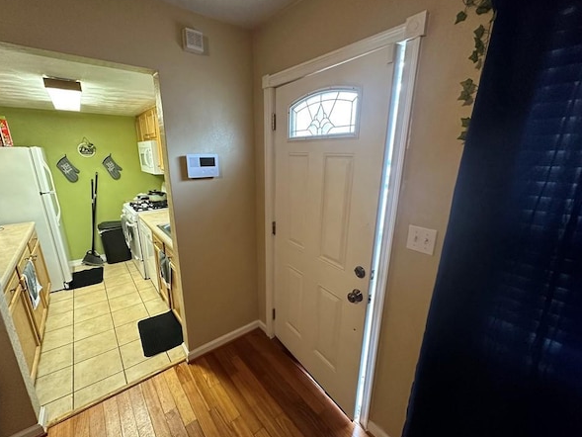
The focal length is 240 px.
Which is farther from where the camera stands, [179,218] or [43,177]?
[43,177]

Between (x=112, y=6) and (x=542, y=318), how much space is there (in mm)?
2180

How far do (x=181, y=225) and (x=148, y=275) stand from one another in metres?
1.91

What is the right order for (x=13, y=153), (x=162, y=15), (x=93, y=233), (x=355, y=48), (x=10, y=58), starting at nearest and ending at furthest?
(x=355, y=48), (x=162, y=15), (x=10, y=58), (x=13, y=153), (x=93, y=233)

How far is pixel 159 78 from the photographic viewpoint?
1387 millimetres

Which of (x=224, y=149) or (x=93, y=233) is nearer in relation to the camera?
(x=224, y=149)

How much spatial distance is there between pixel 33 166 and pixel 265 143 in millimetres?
2595

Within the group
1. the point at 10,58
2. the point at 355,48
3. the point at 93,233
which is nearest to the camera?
the point at 355,48

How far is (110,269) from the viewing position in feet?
11.2

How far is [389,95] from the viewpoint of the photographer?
1.05 m

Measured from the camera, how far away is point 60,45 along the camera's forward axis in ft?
3.64

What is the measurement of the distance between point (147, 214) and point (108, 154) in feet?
5.12

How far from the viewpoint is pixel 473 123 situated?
31.1 inches

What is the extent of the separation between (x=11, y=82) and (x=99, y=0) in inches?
69.6

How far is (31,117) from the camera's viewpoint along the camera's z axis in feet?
9.98

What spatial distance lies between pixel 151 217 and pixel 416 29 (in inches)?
114

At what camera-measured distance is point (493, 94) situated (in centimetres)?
75

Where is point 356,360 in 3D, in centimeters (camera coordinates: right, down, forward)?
(37, 82, 140)

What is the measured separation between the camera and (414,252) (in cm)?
109

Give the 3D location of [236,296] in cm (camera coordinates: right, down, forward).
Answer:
(-48, 67, 207)

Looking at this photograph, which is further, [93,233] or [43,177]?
[93,233]

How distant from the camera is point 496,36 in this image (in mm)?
738

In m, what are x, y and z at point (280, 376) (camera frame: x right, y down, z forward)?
(-0.09, 1.17, 1.77)
